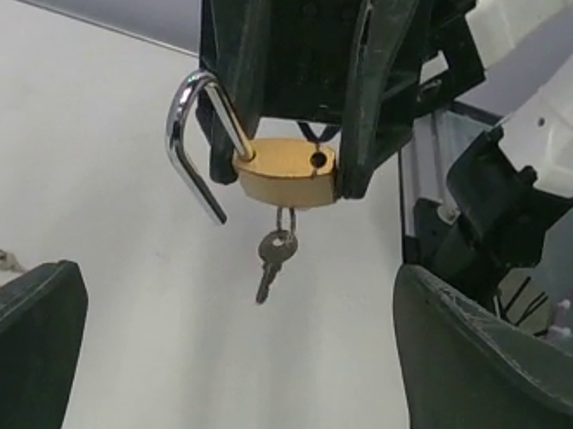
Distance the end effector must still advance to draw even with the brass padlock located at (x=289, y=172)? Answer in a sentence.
Along the gripper's pointing direction, the brass padlock located at (x=289, y=172) lies ahead of the fingertips by 5 cm.
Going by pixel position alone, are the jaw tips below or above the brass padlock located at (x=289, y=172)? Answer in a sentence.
In the picture, the jaw tips are below the brass padlock located at (x=289, y=172).
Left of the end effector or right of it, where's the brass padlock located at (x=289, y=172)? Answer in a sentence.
Relative to my fingers, the brass padlock located at (x=289, y=172) is on my right.
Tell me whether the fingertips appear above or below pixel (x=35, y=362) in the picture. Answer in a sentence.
The fingertips appear above pixel (x=35, y=362) in the picture.
